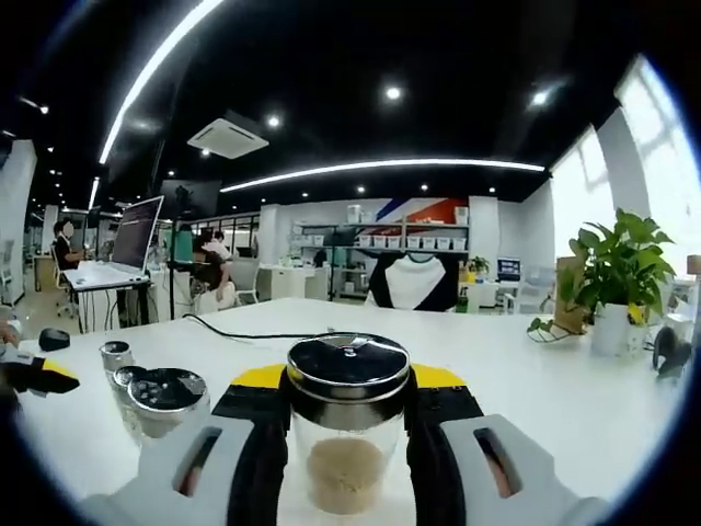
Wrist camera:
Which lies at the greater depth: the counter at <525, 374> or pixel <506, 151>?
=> Pixel <506, 151>
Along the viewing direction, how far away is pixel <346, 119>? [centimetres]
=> ~287.6 centimetres
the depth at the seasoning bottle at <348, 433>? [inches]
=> ~3.2 inches
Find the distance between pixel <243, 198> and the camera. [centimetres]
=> ~573.5 centimetres
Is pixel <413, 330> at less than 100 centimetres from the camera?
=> Yep
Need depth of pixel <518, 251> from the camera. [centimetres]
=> ~400.9 centimetres
